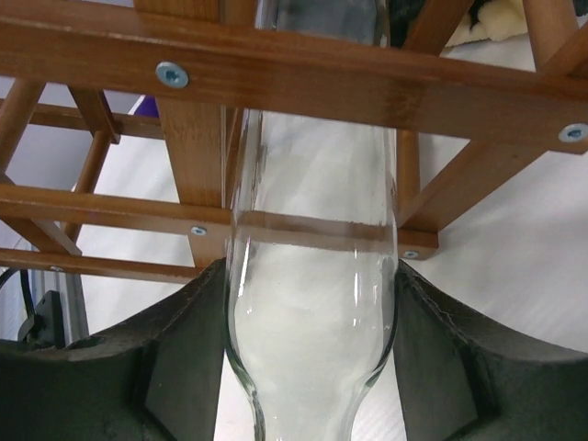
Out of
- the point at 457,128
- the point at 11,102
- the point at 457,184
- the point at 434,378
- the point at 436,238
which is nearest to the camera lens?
the point at 434,378

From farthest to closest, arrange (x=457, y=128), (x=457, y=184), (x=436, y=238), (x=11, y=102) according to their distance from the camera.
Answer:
(x=11, y=102) > (x=436, y=238) > (x=457, y=184) > (x=457, y=128)

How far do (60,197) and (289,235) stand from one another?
12.3 centimetres

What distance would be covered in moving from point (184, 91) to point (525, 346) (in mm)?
97

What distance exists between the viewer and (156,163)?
0.436 m

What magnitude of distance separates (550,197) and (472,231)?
3.7 cm

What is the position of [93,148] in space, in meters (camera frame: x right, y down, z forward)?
(-0.153, -0.055, 0.311)

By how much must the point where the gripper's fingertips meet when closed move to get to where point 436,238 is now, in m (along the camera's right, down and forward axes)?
(0.063, -0.009, 0.039)

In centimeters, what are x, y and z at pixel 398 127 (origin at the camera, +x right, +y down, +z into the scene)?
(2.9, -2.6, 10.8)

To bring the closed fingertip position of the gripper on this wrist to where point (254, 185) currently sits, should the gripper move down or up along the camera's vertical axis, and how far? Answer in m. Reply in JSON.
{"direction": "up", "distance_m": 0.028}

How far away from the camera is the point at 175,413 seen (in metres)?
0.081

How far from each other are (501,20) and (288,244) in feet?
0.626

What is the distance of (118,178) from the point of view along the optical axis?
48.4 centimetres

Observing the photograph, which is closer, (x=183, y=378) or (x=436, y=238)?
(x=183, y=378)

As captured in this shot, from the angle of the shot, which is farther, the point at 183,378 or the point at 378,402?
the point at 378,402

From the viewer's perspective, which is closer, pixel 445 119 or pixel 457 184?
pixel 445 119

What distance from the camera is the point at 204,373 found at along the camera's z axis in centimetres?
10.2

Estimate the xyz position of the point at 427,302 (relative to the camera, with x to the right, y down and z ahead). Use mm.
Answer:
(33, 20, 97)

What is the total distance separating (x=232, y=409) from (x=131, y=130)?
22.3cm

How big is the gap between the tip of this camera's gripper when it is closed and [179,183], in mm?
67

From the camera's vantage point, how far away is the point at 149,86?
0.106m

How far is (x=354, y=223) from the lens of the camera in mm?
121

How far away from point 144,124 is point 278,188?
23.8cm

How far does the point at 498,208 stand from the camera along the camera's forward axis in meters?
0.188

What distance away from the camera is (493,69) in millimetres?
95

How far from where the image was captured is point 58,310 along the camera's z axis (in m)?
0.435

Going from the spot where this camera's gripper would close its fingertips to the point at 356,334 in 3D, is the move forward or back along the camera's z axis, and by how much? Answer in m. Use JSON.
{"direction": "back", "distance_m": 0.034}
